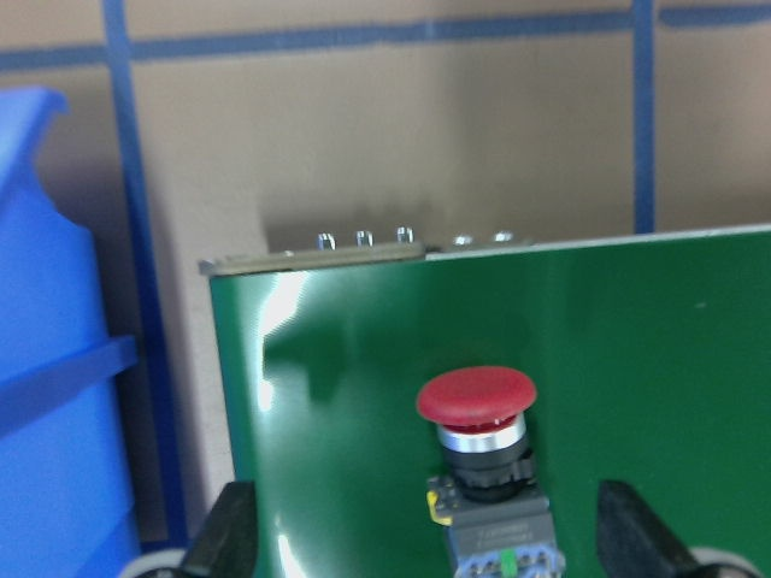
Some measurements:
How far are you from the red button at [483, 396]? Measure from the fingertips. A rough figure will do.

From the fingertips, the distance to the red button at [483, 396] comes to 5 centimeters.

